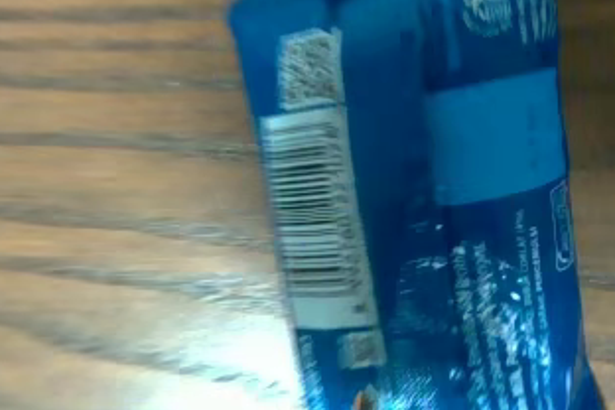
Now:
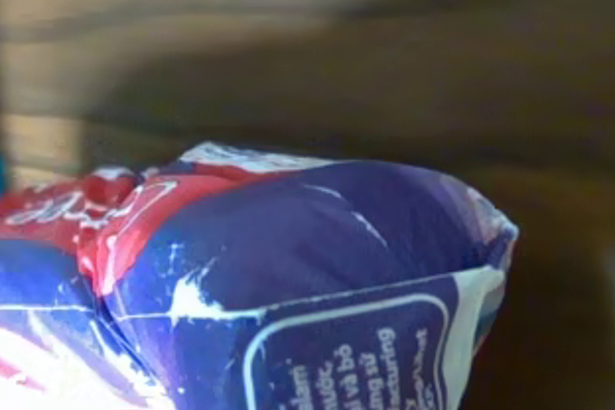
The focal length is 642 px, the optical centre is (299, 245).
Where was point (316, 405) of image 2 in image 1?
moved
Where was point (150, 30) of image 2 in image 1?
out of view
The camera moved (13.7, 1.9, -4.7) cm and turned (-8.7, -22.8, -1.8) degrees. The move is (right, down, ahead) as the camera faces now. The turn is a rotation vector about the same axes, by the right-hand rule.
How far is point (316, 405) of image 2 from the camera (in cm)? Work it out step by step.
In image 1: it moved, so can't triangulate
Estimated depth ≈ 6.2 cm
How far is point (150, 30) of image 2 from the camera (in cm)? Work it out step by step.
In image 1: out of view, so can't triangulate
Estimated depth ≈ 13.5 cm
